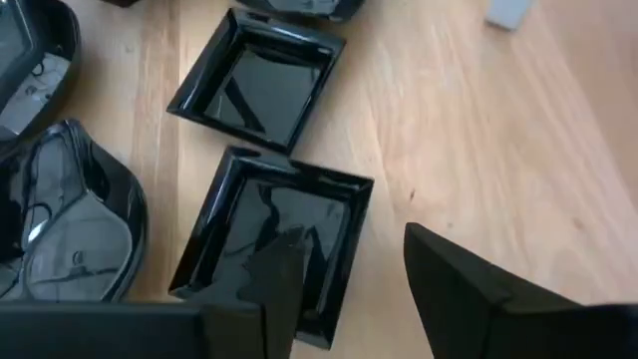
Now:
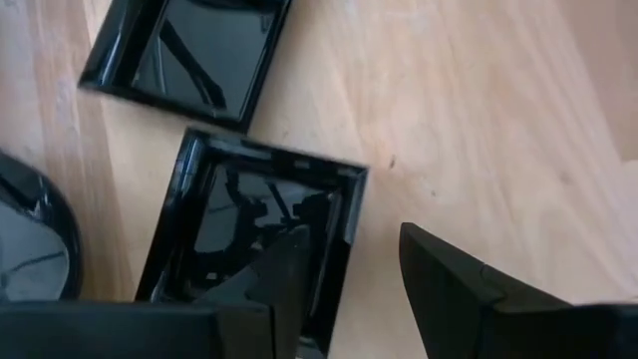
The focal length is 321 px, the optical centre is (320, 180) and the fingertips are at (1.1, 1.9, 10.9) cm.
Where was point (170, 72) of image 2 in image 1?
[229, 109]
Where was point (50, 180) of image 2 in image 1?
[136, 178]
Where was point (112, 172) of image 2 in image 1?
[177, 178]
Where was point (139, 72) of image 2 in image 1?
[211, 105]
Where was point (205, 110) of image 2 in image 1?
[261, 136]
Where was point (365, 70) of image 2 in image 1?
[395, 116]
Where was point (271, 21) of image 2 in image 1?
[319, 73]
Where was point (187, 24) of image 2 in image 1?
[251, 73]
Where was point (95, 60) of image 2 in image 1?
[181, 93]
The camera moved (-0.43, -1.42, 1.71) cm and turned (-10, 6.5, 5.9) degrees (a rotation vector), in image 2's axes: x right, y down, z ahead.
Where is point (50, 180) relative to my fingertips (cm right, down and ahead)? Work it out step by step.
Match in image 1: (136, 178)
Lens distortion: small
Corrected for the turn = (136, 178) rotated by (10, -6.5, -5.9) degrees = (79, 142)
Disparity in y = 142 - 180 = -38 px
Pixels from centre = 142 - 180 = -38 px
Depth = (focal length * move down - pixels from centre * move ahead) / disparity = (321 * (-1.42) - (-38) * 1.71) / (-38) = (-455.82 - (-64.98)) / (-38) = -390.84 / (-38) = 10.3 cm
Right of the camera = (x - centre x) * depth / focal length = (50 - 320) * 10.3 / 321 = -8.7 cm
Down from the camera = (y - centre y) * depth / focal length = (180 - 180) * 10.3 / 321 = 0.0 cm
Offset = (right, down, depth) - fingertips = (-8.7, 0.0, 10.3) - (1.1, 1.9, 10.9) = (-9.8, -1.9, -0.6) cm
Between the fingers? no
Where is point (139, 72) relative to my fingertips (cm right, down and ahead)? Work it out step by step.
Match in image 1: (211, 105)
Lens distortion: small, but the shift is too small to rely on once the turn is undone
Depth: about 11.6 cm
Right of the camera = (x - centre x) * depth / focal length = (139 - 320) * 11.6 / 321 = -6.5 cm
Down from the camera = (y - centre y) * depth / focal length = (72 - 180) * 11.6 / 321 = -3.9 cm
Offset = (right, down, depth) - fingertips = (-6.5, -3.9, 11.6) - (1.1, 1.9, 10.9) = (-7.6, -5.8, 0.7) cm
Between the fingers? no
